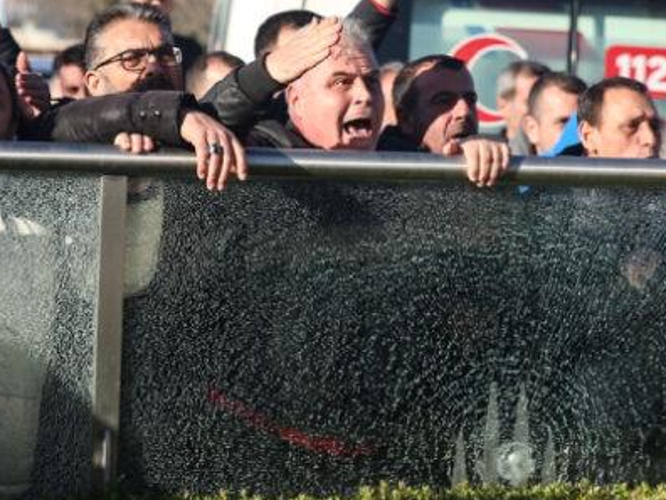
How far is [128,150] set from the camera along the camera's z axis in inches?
388

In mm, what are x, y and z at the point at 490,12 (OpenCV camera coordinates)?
(798, -1204, 20255)

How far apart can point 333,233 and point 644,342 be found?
3.16 ft

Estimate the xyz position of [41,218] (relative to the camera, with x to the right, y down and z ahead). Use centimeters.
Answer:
(-72, -8, 983)

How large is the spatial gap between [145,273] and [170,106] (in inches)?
16.5

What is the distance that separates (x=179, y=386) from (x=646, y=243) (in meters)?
1.38

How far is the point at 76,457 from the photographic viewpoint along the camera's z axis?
994cm

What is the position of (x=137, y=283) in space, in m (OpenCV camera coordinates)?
(-0.49, 0.08, 9.92)

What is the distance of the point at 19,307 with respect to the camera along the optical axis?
9.83 metres

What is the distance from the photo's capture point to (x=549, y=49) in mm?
20383

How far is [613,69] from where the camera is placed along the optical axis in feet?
67.3

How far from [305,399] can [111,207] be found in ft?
2.48

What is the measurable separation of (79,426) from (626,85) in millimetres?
4004

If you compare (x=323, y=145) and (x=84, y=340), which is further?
(x=323, y=145)

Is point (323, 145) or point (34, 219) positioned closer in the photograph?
point (34, 219)

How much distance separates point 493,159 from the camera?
10148 millimetres

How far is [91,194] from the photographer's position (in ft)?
32.4

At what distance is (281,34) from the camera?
14.3 m

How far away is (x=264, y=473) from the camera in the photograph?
10234 millimetres

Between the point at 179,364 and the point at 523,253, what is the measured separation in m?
1.01
